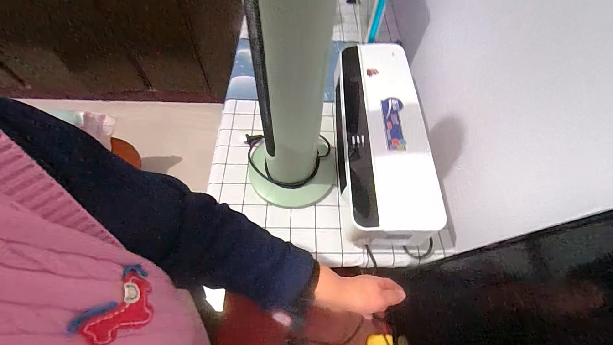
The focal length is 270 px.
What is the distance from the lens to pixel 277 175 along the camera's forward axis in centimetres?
65.4

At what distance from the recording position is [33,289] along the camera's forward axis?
0.551ft

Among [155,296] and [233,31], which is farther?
[233,31]

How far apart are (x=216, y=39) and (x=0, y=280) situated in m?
0.510

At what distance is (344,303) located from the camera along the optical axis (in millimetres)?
388

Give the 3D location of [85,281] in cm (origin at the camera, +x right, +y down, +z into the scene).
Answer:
(-15.5, 7.6, 19.0)

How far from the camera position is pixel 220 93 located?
73.4 cm

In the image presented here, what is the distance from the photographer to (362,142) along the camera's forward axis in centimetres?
60.6

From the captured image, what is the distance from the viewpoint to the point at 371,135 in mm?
608

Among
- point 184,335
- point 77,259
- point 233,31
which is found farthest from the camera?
point 233,31

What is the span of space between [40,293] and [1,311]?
0.057 feet

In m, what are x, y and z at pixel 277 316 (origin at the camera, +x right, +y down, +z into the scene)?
(-0.043, 0.213, 0.400)

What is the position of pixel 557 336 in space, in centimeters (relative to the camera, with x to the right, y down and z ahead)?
(52.9, 34.5, 57.3)

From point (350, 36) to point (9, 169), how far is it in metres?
1.039

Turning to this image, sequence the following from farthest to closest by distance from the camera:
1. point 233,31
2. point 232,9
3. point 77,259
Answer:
point 233,31 → point 232,9 → point 77,259

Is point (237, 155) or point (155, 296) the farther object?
point (237, 155)

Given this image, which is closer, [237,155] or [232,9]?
[232,9]

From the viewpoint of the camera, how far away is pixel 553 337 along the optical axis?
578mm

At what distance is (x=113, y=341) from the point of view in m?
0.202

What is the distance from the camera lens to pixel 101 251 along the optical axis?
200 millimetres

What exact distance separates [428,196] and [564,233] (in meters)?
0.301

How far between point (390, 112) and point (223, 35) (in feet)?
1.298

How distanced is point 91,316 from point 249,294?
0.217 m
